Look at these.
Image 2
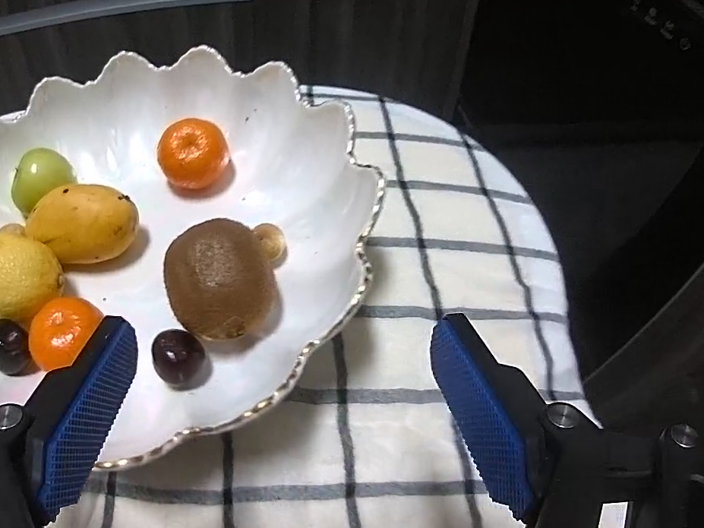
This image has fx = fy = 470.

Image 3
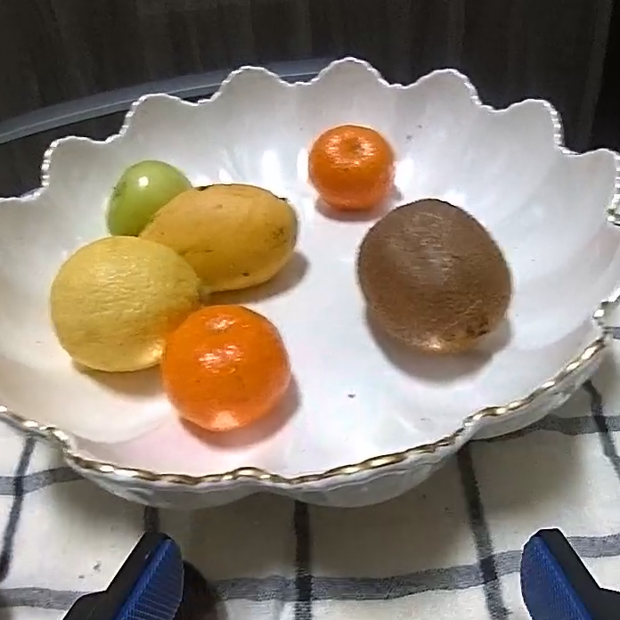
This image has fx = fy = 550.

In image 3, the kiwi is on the right.
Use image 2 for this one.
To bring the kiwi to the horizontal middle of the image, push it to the right.
